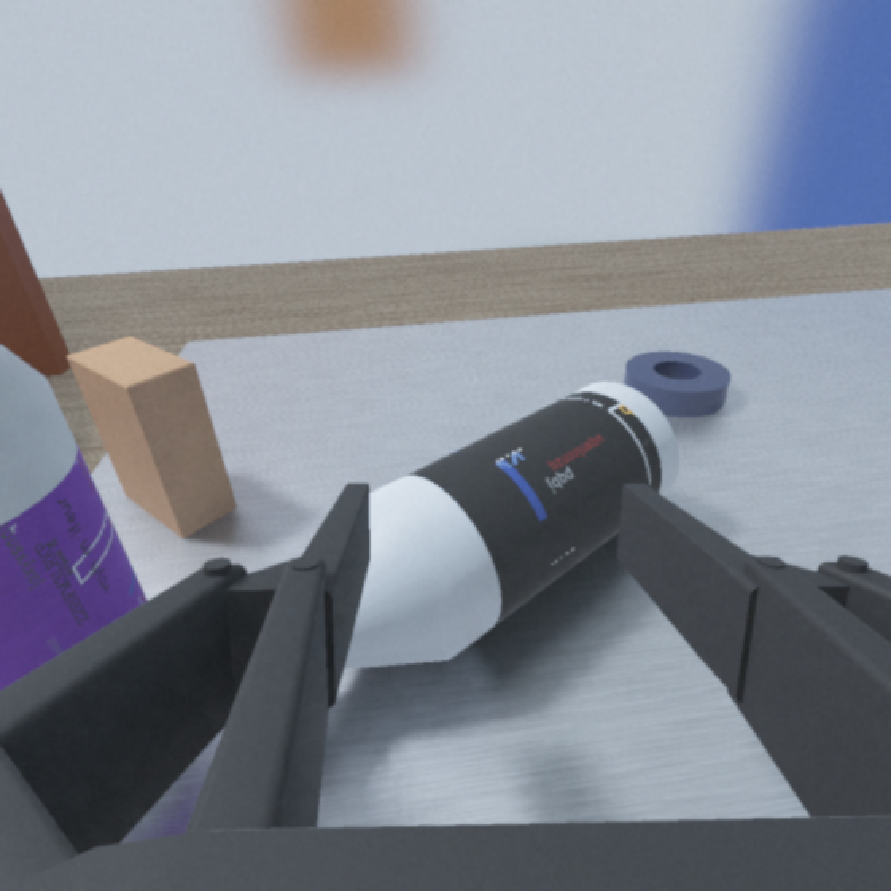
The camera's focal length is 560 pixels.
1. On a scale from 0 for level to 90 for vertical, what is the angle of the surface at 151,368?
approx. 1 degree
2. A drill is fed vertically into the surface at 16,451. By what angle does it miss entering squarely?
approx. 90 degrees
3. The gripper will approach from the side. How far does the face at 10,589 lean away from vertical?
approx. 0 degrees
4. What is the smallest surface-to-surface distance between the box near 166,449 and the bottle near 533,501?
approx. 10.0 cm
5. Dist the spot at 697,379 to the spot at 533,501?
approx. 23.2 cm
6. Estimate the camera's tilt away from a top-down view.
approx. 58 degrees
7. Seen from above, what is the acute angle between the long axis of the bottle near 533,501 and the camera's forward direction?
approx. 51 degrees
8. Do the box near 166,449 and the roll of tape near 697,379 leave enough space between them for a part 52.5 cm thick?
no
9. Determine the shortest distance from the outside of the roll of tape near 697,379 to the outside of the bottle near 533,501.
approx. 10.2 cm
